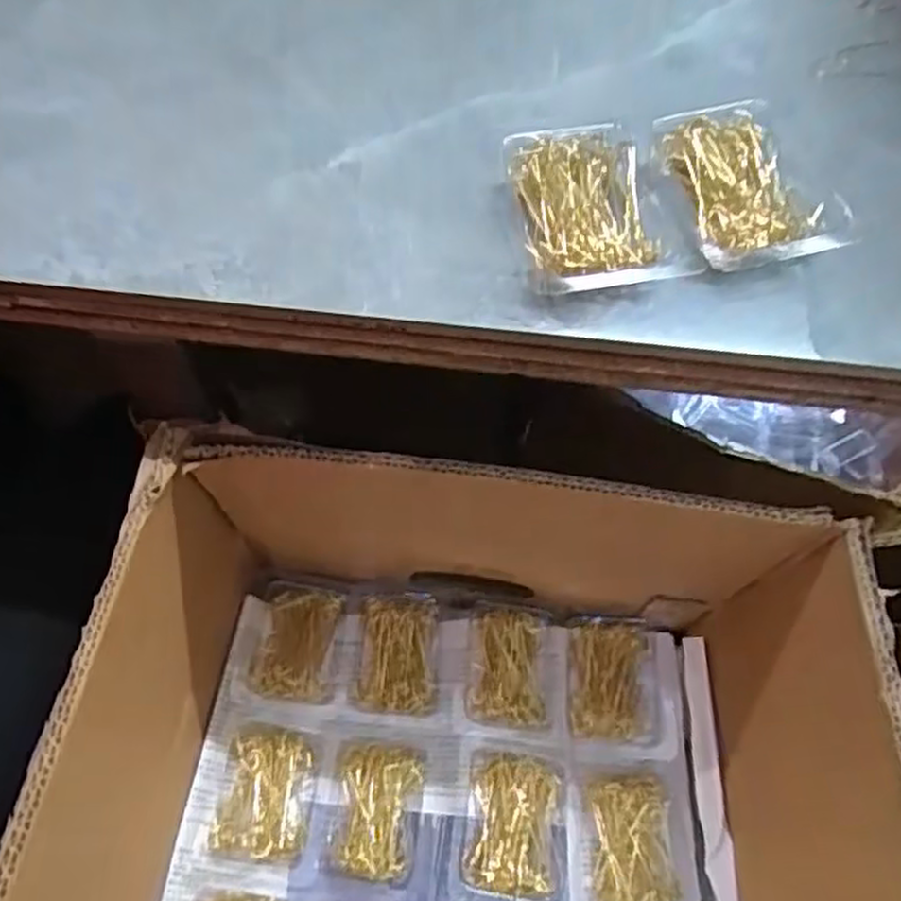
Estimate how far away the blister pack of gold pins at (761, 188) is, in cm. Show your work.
Endpoints: (711, 107), (790, 261)
True span ≈ 7.5 cm
Apparent span = √((790 − 711)² + (261 − 107)²) = 173 px
Focal length ≈ 760 px
Distance = focal length × true span ÷ apparent span = 760 × 7.5 ÷ 173 = 32.9 cm
